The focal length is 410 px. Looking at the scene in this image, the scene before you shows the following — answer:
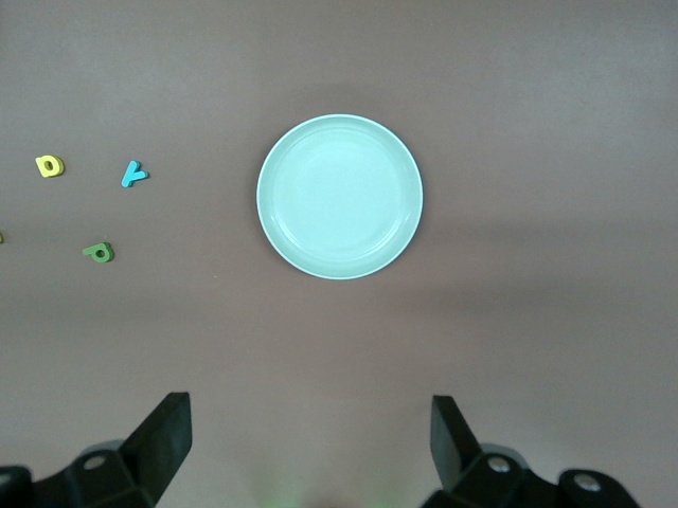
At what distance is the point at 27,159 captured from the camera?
0.50 metres

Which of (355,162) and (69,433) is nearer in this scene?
(355,162)

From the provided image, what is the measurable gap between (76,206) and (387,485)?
23.55 inches

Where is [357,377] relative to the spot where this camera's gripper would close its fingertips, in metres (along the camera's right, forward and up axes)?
(0.033, 0.420, -0.114)

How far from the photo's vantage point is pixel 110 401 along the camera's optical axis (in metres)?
0.59

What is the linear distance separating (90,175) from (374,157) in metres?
0.35

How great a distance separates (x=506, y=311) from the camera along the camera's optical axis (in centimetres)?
55.7

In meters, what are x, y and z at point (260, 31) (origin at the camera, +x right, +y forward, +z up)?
(-0.092, 0.460, 0.254)

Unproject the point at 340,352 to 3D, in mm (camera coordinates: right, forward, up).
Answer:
(-2, 573, -136)

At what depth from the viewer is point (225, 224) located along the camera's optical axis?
0.52m

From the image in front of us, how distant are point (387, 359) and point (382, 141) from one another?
29.6 cm

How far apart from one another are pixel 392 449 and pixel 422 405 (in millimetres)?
87

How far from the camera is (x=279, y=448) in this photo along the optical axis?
616mm

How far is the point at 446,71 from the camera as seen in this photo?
1.554 ft

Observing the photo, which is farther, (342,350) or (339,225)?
(342,350)

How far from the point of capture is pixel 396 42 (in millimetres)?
465

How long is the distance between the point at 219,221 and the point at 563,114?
440 mm

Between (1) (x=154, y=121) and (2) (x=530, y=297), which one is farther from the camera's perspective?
(2) (x=530, y=297)

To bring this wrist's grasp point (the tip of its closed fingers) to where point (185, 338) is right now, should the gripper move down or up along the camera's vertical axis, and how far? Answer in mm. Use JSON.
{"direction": "down", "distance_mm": 54}

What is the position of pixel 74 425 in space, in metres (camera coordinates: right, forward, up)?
(-0.397, 0.603, -0.253)

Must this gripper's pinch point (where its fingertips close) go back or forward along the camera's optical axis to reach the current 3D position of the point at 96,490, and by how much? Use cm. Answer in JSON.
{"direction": "back", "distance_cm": 6.8}

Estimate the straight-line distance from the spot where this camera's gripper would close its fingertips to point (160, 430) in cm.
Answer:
6.0

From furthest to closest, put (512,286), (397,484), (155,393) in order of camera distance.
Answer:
(397,484)
(155,393)
(512,286)

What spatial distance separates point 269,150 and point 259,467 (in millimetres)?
473

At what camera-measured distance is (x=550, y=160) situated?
19.78 inches

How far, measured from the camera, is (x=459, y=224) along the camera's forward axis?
523mm

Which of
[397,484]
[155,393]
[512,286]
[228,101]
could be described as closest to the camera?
[228,101]
